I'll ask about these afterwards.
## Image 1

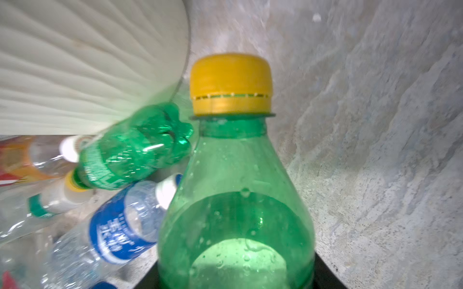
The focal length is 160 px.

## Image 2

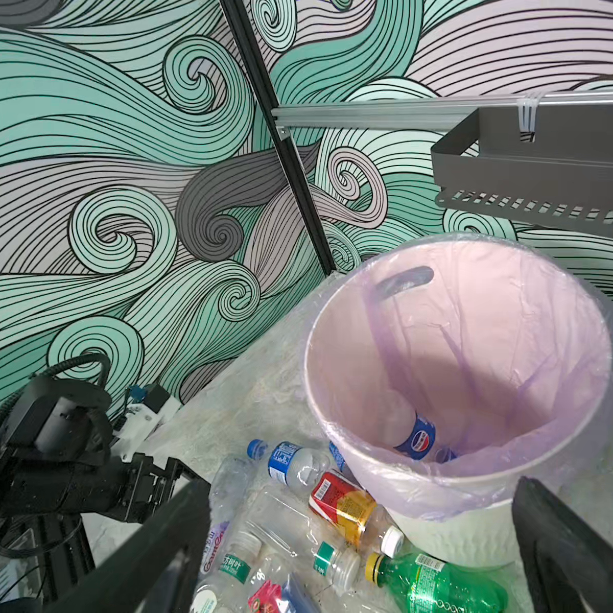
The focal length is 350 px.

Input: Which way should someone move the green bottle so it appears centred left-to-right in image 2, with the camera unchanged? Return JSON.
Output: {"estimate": "left"}
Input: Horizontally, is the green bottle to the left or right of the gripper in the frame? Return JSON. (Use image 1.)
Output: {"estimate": "left"}
